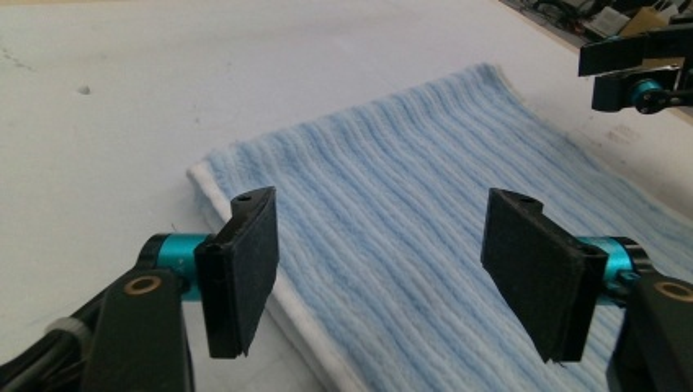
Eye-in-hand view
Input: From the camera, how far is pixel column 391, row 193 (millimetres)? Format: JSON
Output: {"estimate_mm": 199}
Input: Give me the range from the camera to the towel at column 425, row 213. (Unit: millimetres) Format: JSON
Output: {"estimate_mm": 196}
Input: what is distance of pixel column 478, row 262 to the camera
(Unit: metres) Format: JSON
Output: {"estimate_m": 0.183}
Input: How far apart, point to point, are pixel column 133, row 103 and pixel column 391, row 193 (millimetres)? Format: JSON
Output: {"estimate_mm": 148}
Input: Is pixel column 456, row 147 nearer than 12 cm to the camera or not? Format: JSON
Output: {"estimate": false}
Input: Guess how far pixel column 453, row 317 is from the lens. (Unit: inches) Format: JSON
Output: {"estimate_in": 6.2}
